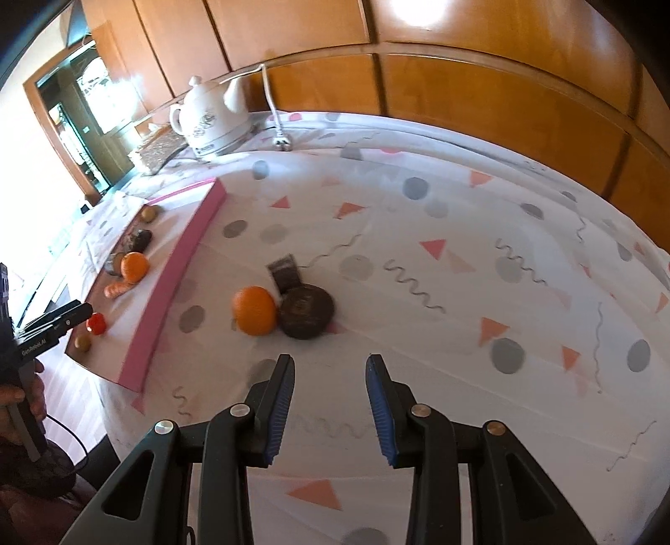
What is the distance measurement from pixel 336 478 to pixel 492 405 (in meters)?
0.120

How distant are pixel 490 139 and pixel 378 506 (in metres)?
0.445

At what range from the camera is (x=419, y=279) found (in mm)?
214

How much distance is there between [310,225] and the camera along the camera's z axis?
271mm

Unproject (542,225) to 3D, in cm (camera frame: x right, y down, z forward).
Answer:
(22.3, -7.1, 19.4)

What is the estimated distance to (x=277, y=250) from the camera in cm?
25.9

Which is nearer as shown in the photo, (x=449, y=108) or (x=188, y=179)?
(x=449, y=108)

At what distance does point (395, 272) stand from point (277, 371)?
6.05 inches

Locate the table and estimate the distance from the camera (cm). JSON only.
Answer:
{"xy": [419, 260], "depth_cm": 22.5}

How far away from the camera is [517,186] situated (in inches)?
8.16

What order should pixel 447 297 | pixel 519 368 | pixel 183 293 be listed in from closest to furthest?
pixel 519 368 → pixel 447 297 → pixel 183 293

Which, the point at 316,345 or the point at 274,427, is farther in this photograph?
the point at 316,345

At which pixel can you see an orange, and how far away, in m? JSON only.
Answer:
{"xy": [254, 310], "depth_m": 0.188}

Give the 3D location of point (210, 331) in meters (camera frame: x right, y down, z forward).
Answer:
(-0.110, 0.035, 0.218)

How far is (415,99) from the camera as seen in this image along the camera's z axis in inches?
11.77

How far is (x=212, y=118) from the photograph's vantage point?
388 millimetres

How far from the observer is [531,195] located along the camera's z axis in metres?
0.203

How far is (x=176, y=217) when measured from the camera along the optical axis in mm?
346

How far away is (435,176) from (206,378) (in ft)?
1.028
